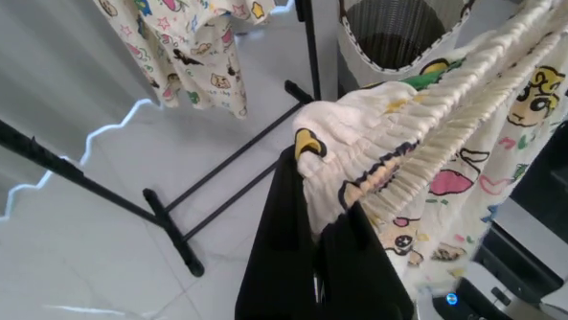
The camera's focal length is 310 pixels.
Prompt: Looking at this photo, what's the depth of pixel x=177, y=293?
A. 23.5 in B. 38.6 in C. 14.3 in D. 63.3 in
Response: B

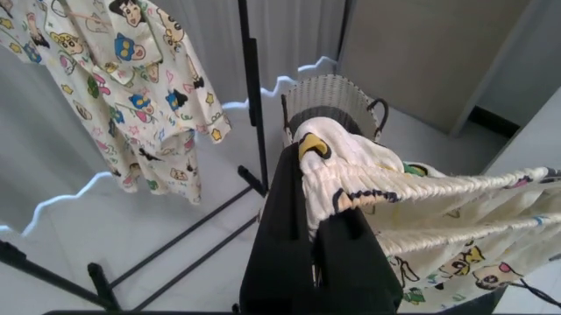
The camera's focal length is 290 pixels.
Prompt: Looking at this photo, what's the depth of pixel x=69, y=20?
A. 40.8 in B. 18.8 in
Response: B

